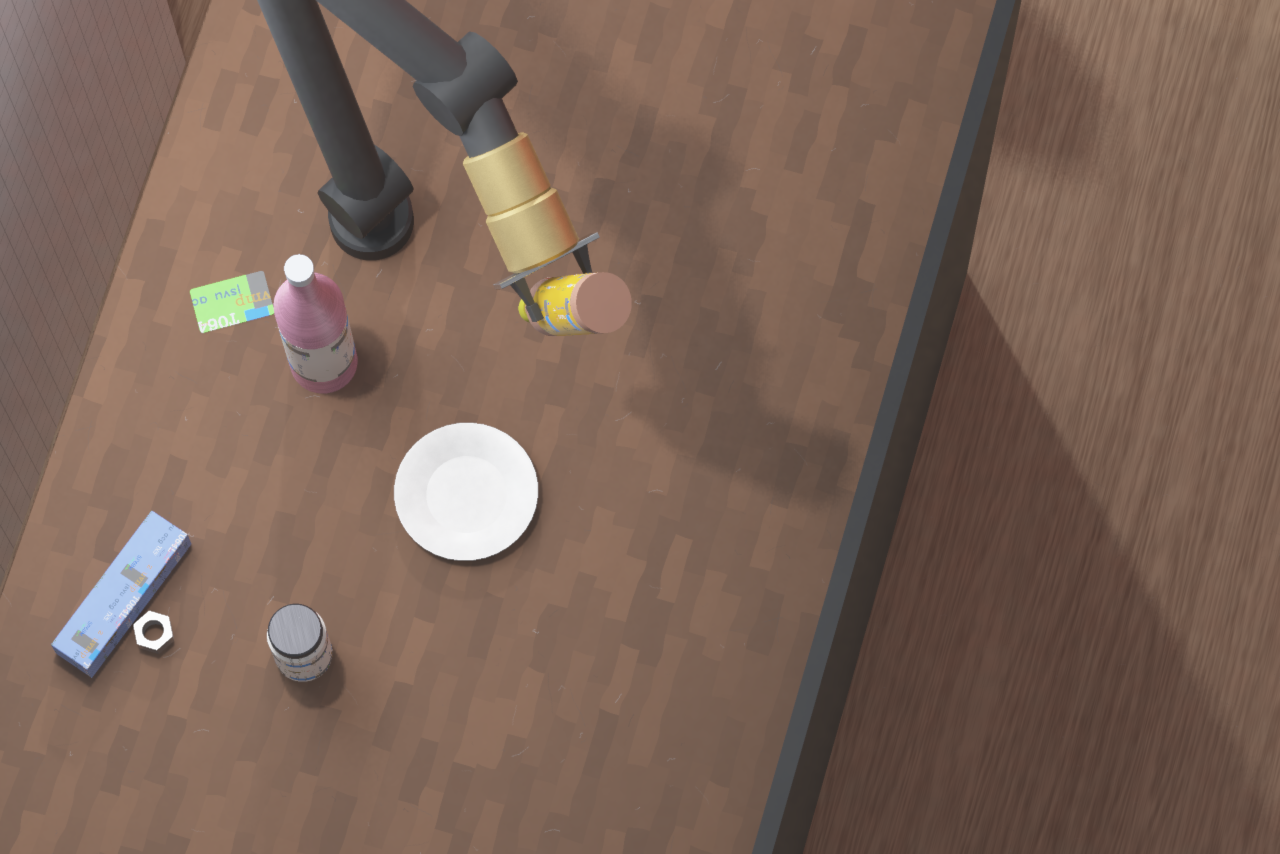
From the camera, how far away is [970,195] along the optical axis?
4.623 m

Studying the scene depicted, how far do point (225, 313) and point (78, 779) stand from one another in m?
0.555

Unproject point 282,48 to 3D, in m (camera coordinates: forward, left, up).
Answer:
(4.020, 0.368, 0.389)

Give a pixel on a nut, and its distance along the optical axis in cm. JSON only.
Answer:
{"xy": [148, 622], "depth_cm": 428.1}

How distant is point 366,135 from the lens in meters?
4.223

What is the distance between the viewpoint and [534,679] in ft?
14.013

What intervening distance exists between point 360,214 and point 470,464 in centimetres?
30.3

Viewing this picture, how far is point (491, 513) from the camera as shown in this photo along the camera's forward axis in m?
4.326

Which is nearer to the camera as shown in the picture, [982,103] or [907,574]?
[982,103]

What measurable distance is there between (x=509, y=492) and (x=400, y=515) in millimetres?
124

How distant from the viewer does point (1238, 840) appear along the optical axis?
514.7 centimetres

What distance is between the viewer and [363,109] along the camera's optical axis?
448.2 cm

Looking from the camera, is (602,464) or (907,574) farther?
(907,574)

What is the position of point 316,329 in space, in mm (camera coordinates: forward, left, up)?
(4190, 347, 105)

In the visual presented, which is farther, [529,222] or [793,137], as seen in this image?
[793,137]

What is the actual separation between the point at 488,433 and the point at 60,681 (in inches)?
21.37

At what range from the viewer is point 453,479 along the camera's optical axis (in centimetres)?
433.9

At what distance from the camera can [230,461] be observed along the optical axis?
435.2 cm
